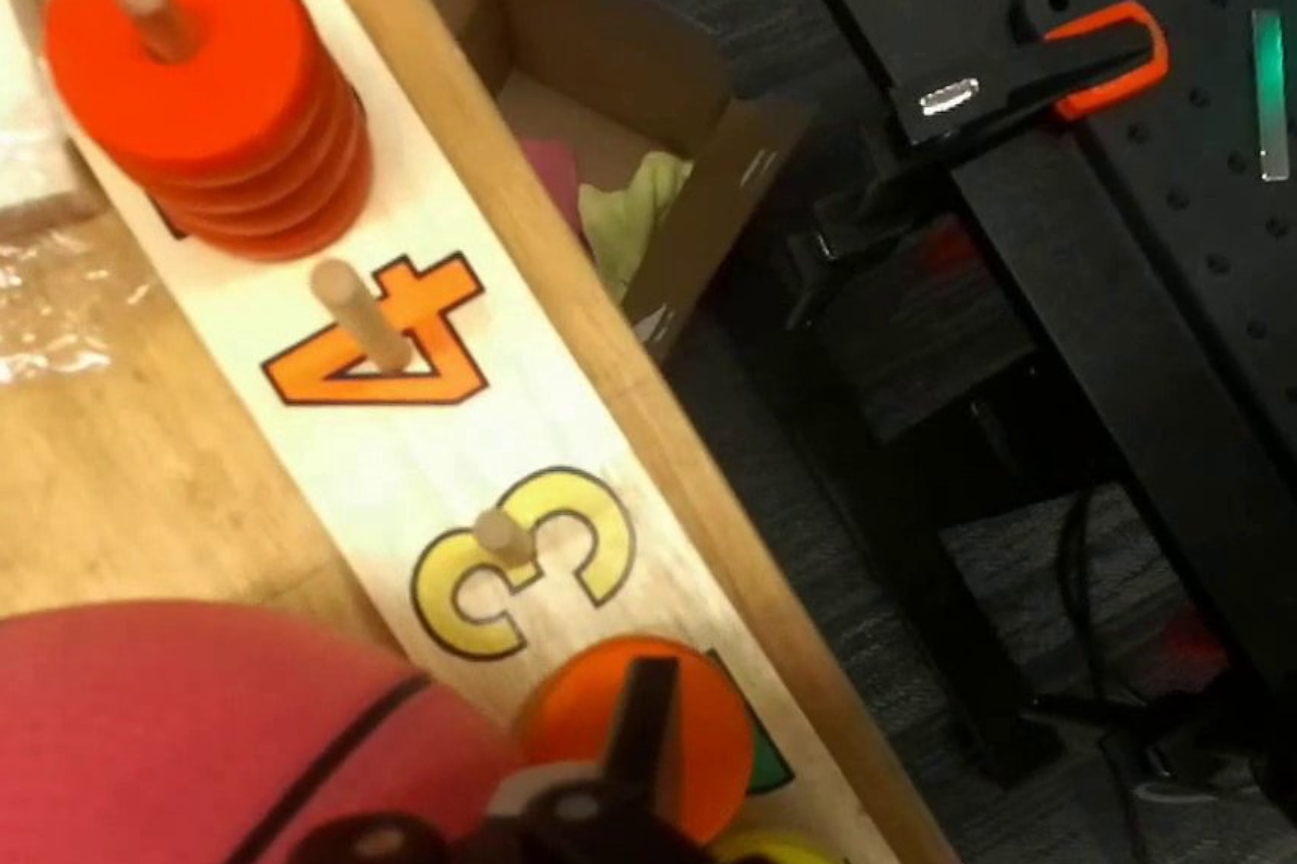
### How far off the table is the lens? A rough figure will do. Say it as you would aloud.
Twenty-one centimetres.

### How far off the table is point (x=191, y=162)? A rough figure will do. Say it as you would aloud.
Five centimetres.

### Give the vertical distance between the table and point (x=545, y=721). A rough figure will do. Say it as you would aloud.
Three centimetres.

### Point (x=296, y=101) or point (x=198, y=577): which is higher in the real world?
Point (x=296, y=101).

